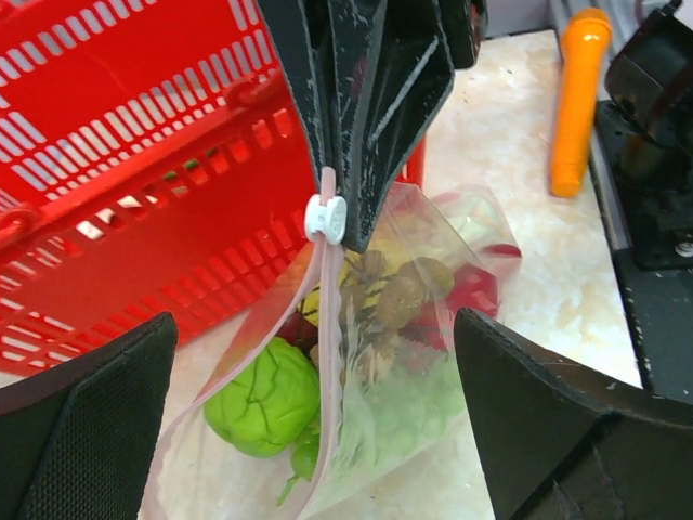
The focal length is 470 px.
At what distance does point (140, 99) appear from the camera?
52.5 centimetres

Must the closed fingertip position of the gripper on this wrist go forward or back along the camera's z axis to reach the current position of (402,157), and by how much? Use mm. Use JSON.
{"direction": "forward", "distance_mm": 27}

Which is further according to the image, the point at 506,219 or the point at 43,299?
the point at 506,219

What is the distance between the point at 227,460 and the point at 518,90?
49.9 centimetres

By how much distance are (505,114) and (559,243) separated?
178 millimetres

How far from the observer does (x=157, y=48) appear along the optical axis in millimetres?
498

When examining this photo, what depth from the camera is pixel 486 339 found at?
125mm

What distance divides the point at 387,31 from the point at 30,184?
0.535 meters

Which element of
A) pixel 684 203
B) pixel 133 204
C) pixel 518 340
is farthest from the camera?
pixel 684 203

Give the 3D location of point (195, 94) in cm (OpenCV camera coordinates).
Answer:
(-18.1, -19.7, 54.8)

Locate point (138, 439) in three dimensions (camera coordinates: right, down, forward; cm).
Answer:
(-5.0, 4.3, 10.9)

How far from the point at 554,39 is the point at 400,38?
1.689ft

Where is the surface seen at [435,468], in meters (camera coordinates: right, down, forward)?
(0.068, 0.159, 0.360)

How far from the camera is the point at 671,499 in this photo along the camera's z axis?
59mm

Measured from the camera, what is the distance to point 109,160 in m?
0.556

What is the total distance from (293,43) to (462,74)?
49.6 cm

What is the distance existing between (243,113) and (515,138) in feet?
1.142

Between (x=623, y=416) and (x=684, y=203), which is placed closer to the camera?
(x=623, y=416)

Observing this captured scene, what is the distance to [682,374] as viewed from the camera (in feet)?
1.168

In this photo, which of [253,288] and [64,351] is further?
[253,288]

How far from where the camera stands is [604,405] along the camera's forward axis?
8.2 centimetres

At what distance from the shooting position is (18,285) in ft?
0.949

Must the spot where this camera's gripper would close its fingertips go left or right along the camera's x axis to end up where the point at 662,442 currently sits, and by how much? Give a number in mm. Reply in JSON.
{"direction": "right", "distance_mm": 49}

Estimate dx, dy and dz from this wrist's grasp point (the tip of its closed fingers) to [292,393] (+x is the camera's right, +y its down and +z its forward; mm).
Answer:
(-21, 56, 114)

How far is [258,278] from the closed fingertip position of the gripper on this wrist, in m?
0.288

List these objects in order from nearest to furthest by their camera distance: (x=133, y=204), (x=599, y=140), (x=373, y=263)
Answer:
1. (x=373, y=263)
2. (x=133, y=204)
3. (x=599, y=140)

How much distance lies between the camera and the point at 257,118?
0.904 feet
